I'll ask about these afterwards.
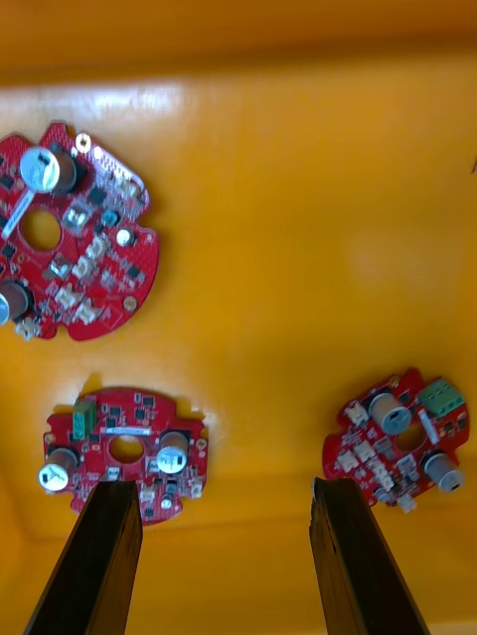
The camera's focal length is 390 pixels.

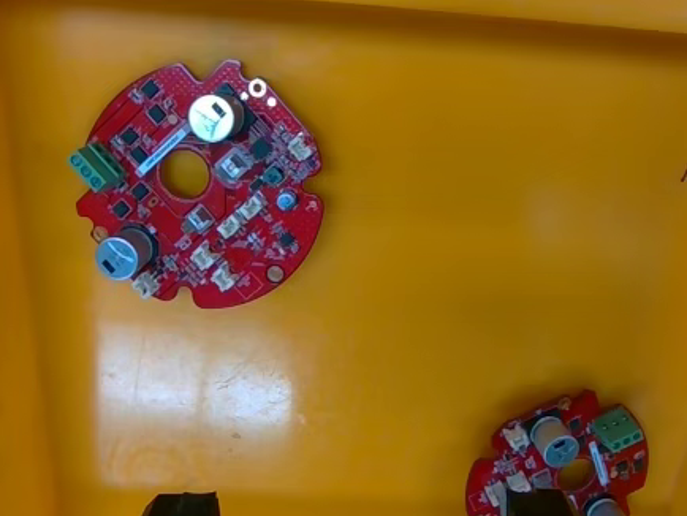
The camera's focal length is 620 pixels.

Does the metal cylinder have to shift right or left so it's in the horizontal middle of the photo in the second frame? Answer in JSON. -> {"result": "left"}
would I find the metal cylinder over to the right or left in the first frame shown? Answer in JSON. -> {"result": "right"}
